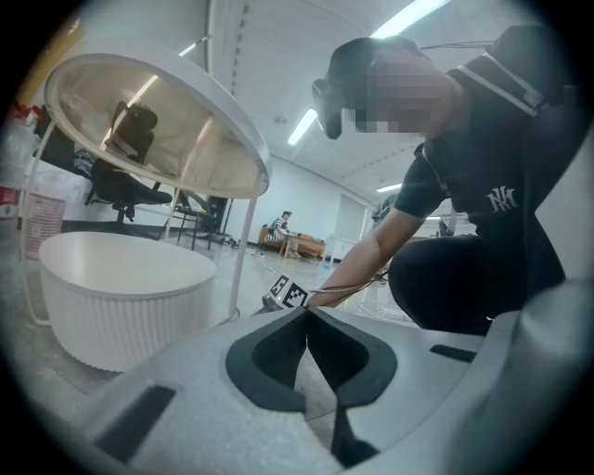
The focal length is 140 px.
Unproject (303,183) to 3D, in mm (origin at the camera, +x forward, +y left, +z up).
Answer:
(4491, -100, 1807)

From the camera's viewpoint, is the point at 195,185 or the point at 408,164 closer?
the point at 195,185

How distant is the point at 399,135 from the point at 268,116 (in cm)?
298.2

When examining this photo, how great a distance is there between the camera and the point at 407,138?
86.32 inches

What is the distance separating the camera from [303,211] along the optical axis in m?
4.522

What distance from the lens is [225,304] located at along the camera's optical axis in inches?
19.94

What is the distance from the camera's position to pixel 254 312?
1.689 feet

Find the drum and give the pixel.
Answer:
(121, 297)

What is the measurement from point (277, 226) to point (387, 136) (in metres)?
3.334

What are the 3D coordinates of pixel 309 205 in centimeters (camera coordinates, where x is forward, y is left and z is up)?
(459.5, -28.6, 106.1)

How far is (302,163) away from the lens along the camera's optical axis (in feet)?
14.298

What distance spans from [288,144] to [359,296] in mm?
4177

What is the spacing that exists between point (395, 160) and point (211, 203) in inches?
187.95

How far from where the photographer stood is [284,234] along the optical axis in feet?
10.550

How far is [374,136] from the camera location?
2.550 metres

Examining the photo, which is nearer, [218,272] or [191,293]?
[191,293]

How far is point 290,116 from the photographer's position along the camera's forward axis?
2.559 m

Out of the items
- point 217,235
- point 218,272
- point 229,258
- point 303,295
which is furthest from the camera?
point 217,235
